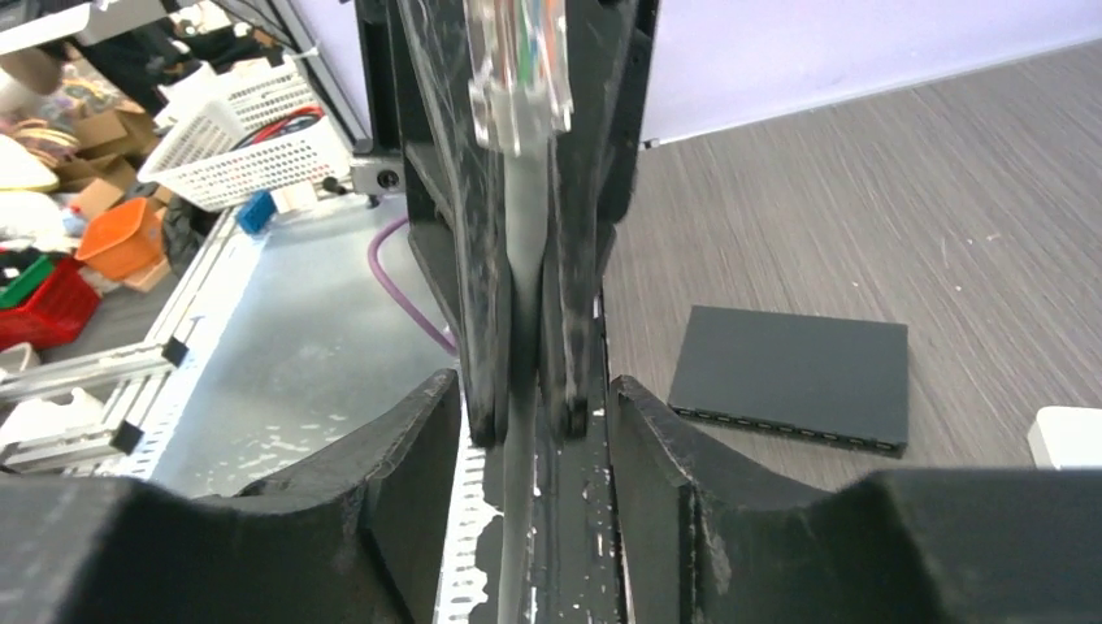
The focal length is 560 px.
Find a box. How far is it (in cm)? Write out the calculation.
Pixel: (112, 133)
Opposite edges: (114, 109), (116, 155)
Span in pixels = √((116 − 114)² + (155 − 109)²) = 46 px
Real span ≈ 23.3 cm
Depth = focal length × real span / span in pixels = 560 × 23.3 / 46 = 283.7 cm
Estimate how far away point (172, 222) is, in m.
2.043
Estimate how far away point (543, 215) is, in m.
0.091
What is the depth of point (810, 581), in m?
0.046
